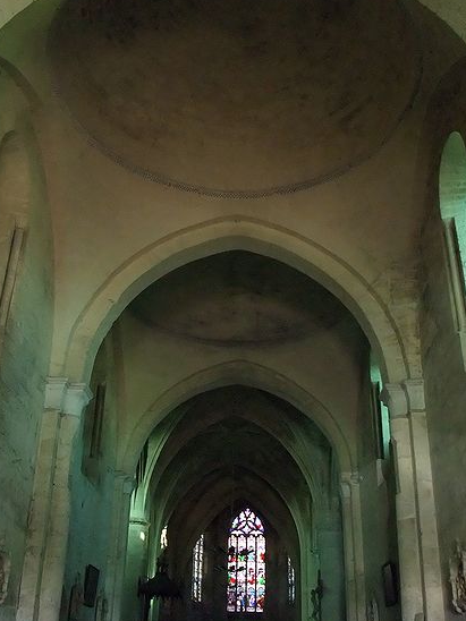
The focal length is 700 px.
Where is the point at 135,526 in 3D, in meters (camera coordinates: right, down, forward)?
(-2.68, 5.95, 19.38)

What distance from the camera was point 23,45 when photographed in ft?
28.9

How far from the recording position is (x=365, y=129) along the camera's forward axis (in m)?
11.0

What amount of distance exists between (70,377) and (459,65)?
22.6 ft

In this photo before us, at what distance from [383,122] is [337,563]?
13.4 metres

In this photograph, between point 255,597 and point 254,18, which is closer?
point 254,18

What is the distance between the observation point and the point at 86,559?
12.6 meters

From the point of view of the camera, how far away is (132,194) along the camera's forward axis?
454 inches

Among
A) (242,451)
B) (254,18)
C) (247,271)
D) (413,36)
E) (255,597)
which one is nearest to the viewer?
(413,36)

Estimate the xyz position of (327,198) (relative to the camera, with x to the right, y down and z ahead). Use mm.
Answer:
(1539, -1825, 11459)

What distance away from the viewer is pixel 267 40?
11.3 meters

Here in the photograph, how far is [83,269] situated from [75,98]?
2.60 meters

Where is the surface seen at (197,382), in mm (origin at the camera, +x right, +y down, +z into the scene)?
(-820, 1684, 16433)

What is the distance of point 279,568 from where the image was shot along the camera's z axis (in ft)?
114

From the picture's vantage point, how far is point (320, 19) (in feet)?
35.4

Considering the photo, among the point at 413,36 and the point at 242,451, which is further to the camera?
the point at 242,451

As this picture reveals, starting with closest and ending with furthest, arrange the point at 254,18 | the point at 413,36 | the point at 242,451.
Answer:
the point at 413,36, the point at 254,18, the point at 242,451

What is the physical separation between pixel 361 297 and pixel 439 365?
2.07 meters

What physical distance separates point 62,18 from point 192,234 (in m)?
3.83

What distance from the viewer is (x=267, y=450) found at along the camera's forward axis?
2569 cm

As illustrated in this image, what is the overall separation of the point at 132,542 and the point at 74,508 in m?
8.40

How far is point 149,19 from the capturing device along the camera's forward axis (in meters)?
10.9

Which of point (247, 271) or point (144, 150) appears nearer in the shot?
point (144, 150)
